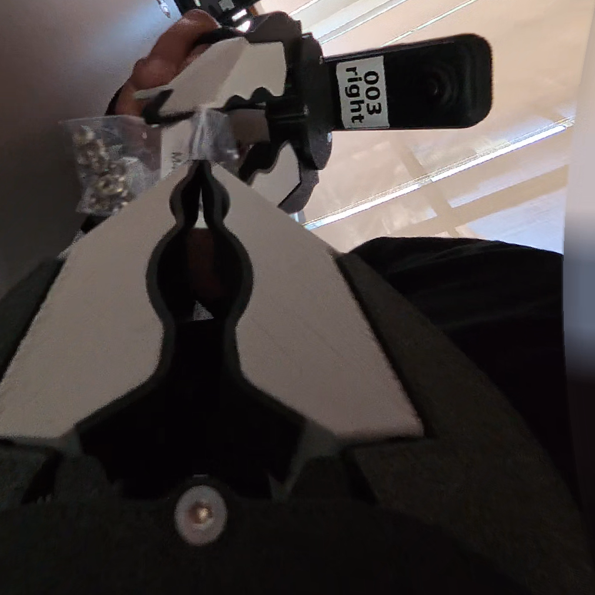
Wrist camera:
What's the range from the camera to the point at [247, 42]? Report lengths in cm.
17.4cm
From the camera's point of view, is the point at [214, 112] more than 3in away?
yes
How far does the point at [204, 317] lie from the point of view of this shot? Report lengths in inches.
13.9in
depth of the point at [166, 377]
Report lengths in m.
0.073m
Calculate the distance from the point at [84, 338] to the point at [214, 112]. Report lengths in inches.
4.1in
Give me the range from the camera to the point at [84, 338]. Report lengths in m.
0.074m
